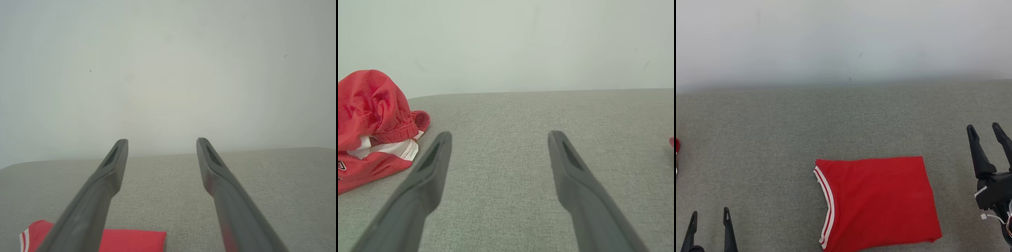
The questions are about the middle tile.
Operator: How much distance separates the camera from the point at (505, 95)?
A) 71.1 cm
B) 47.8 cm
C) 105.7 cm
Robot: B
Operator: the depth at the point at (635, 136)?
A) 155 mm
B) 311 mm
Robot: B
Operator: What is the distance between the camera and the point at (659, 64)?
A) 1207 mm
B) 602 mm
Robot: B
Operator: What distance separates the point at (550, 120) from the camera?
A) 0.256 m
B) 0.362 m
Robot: B
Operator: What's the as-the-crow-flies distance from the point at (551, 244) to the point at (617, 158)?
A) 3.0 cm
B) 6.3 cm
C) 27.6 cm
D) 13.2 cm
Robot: D
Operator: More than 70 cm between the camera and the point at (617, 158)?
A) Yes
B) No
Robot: B
